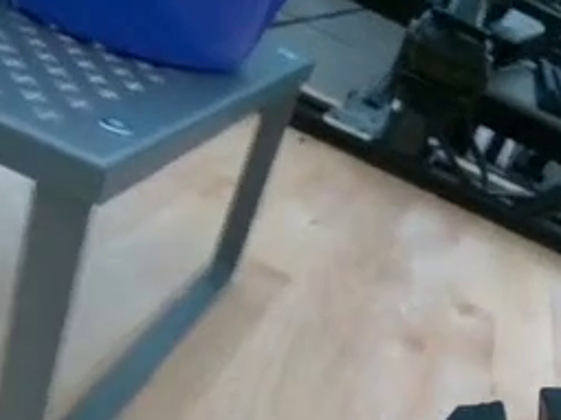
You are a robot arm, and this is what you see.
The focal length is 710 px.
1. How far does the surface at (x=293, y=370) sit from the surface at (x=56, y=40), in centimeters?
That's roughly 20.0 cm.
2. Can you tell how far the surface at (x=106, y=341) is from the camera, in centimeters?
36.1 cm from the camera.
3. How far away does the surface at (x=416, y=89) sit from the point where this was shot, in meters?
Looks like 0.719 m.
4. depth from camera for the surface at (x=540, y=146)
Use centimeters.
It's 103.0 cm away.
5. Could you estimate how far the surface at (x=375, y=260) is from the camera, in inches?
That's 21.3 in.
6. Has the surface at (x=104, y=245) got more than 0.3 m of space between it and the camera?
Yes
